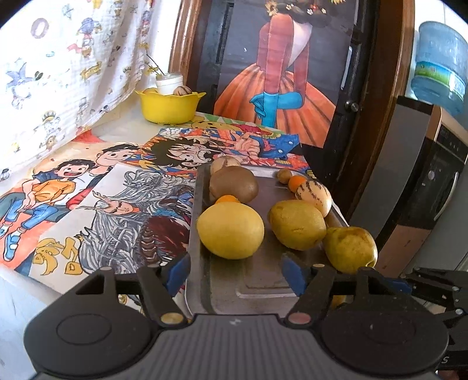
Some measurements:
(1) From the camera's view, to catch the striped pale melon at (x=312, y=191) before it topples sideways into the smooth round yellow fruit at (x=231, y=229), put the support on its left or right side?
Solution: Left
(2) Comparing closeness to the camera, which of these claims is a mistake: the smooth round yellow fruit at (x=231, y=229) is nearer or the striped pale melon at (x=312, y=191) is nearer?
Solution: The striped pale melon is nearer
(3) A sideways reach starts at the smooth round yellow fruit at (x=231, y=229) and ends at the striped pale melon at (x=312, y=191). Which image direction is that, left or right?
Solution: Right
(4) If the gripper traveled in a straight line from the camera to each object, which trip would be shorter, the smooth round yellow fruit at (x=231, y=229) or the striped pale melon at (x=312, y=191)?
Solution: The smooth round yellow fruit
